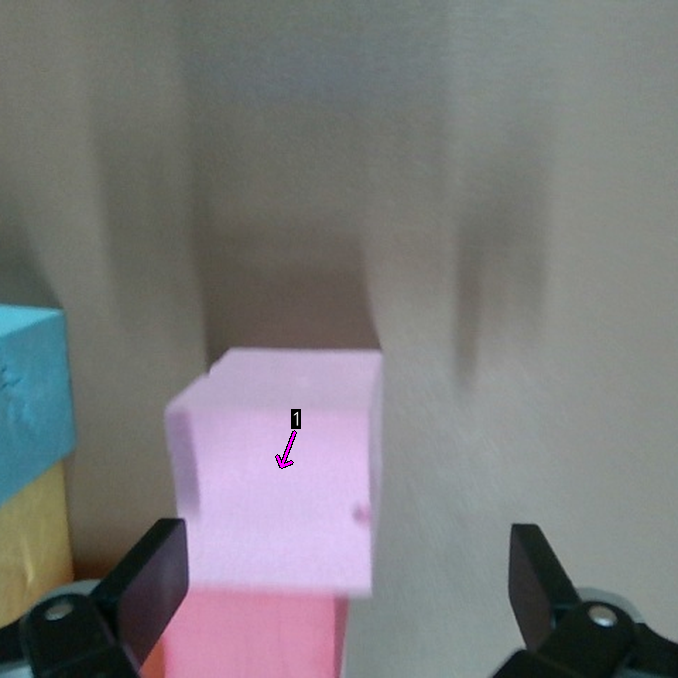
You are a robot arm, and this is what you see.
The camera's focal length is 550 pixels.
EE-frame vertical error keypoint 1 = up by 1 inch
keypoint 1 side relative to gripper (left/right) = left
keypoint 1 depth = 6 inches
